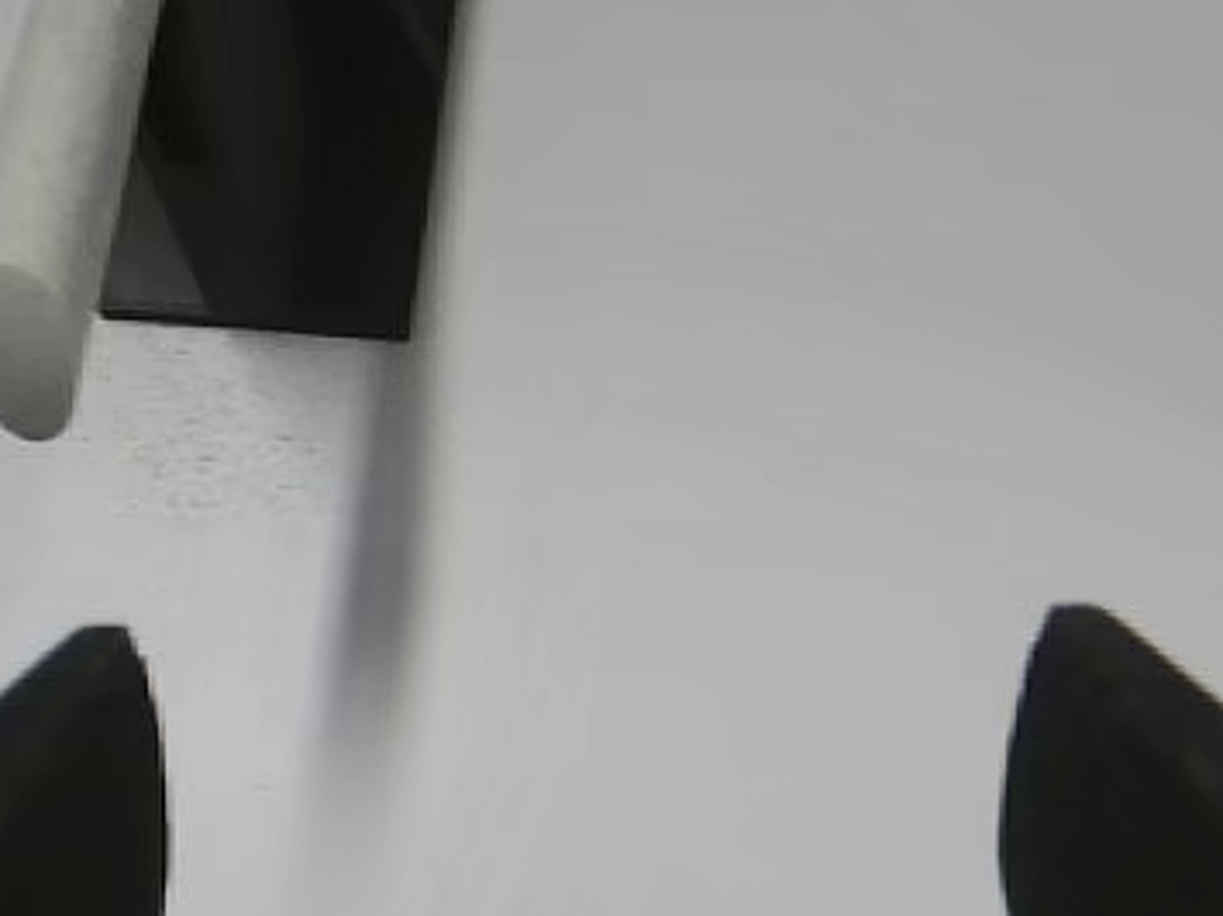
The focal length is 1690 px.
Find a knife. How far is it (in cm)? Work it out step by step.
Position in the image: (70, 87)
Opposite edges: (10, 83), (138, 111)
Size in pixels = √((138 - 10)² + (111 - 83)²) = 131 px
Real size ≈ 2.1 cm
Distance = focal length · real size / size in pixels = 1690 · 2.1 / 131 = 27.1 cm
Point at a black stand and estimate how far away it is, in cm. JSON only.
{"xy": [315, 87], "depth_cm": 42.3}
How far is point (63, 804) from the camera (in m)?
0.10
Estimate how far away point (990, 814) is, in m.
0.38
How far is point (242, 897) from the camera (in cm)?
36.8
